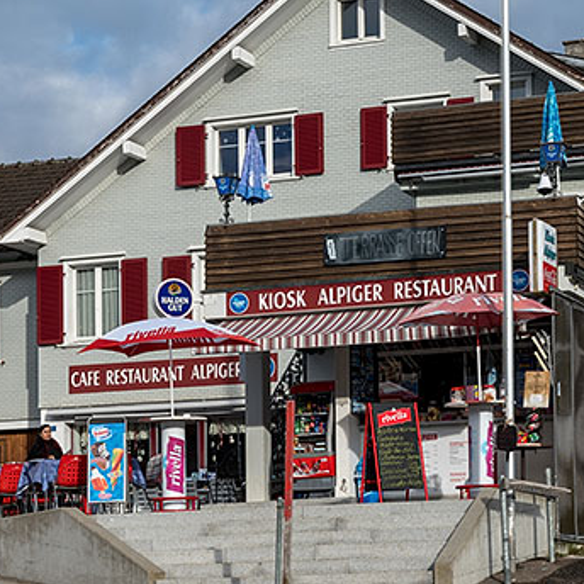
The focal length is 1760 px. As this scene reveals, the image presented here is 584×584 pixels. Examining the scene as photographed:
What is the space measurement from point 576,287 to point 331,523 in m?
5.25

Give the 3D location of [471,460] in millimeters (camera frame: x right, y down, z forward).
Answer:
(2447, 2306, 24132)

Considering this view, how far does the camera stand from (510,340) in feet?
72.7

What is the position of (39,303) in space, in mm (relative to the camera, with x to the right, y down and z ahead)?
(-5133, 215, 36383)

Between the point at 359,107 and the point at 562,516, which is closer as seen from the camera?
the point at 562,516

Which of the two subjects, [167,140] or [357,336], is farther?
[167,140]

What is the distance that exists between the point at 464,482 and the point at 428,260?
3.29 m

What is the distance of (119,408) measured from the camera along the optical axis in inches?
1392

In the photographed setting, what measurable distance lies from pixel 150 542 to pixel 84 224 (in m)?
14.8

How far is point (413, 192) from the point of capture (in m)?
30.7

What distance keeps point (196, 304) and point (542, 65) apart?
8453 millimetres

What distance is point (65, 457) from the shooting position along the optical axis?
24.8 metres

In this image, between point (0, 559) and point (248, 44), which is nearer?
point (0, 559)

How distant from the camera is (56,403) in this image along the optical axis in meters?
36.1

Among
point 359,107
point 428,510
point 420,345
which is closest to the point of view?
point 428,510

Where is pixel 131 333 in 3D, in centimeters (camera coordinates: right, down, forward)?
(-236, 61, 2628)

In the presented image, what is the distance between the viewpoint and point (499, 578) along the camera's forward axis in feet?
68.1

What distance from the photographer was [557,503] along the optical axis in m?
23.4

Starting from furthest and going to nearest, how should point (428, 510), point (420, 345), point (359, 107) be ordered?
point (359, 107) > point (420, 345) > point (428, 510)

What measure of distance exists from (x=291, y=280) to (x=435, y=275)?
2.58 meters

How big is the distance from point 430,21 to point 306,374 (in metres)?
8.85

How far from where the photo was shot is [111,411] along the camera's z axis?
35467mm

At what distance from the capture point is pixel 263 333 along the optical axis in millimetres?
25899
